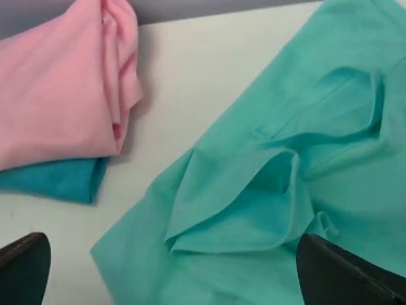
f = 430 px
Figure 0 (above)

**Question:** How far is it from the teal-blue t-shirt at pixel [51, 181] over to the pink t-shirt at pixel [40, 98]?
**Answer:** 8.6 centimetres.

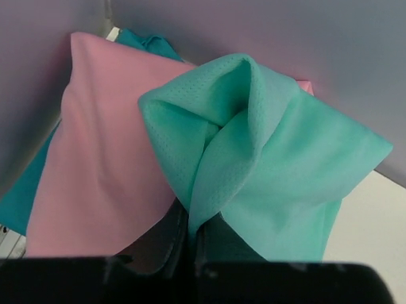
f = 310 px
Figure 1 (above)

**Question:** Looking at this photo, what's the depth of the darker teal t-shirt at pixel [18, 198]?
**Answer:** 27.4 centimetres.

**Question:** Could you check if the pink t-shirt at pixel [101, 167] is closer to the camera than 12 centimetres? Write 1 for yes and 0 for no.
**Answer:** 0

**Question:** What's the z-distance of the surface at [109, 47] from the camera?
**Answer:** 26.4 centimetres.

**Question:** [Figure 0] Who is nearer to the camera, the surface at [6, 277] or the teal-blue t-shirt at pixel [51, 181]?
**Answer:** The surface at [6, 277].

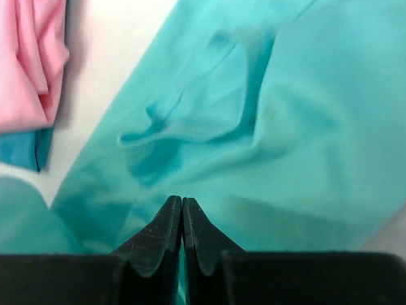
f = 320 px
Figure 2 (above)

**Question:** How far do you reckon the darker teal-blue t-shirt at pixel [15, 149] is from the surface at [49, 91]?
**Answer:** 7.6 centimetres.

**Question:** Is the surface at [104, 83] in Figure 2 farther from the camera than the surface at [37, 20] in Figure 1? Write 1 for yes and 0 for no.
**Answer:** 1

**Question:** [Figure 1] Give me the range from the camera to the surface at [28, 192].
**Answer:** 27.7 centimetres.

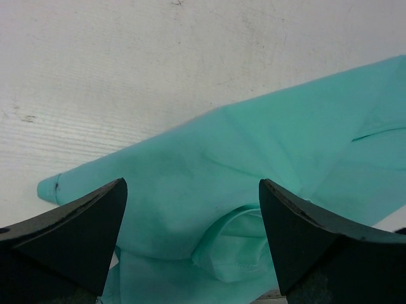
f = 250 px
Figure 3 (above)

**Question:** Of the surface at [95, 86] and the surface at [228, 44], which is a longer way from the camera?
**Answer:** The surface at [228, 44].

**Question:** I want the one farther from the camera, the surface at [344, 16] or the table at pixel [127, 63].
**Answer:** The surface at [344, 16].

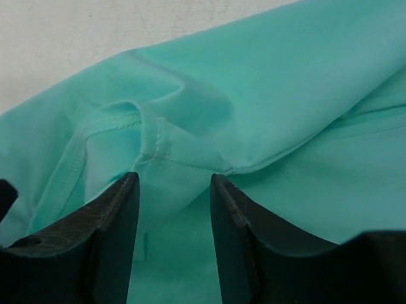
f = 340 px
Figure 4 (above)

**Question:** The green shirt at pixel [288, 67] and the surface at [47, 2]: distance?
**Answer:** 21.8 centimetres.

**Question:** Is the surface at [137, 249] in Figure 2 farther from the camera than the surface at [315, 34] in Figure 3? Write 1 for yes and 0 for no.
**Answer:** 0

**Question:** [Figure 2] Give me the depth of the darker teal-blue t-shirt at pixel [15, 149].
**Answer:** 32.0 centimetres.

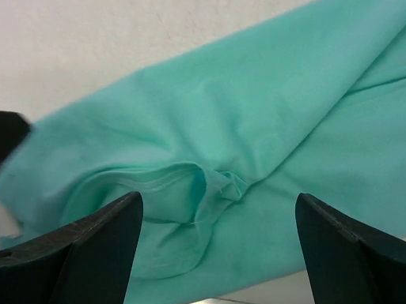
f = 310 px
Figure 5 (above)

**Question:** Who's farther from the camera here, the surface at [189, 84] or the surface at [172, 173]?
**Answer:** The surface at [189, 84].

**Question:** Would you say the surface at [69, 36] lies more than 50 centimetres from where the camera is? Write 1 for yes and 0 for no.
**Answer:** 0

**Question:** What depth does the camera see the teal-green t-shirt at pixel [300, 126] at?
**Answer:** 24.2 centimetres.

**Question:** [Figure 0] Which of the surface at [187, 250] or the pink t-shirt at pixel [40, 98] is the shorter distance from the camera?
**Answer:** The surface at [187, 250].

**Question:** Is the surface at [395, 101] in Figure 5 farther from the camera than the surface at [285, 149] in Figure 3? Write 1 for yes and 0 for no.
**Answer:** 0

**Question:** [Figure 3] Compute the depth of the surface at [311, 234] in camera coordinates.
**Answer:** 8.0 centimetres.

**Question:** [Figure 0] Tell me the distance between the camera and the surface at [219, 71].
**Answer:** 43.2 centimetres.

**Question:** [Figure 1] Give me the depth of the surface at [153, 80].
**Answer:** 26.7 centimetres.

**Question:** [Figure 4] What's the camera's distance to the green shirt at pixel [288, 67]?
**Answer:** 23.3 centimetres.

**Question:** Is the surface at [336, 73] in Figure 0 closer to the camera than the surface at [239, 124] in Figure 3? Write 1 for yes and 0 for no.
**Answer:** 0

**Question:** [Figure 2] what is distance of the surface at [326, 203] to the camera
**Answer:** 15.5 centimetres.

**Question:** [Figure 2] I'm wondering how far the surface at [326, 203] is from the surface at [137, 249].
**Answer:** 10.5 centimetres.

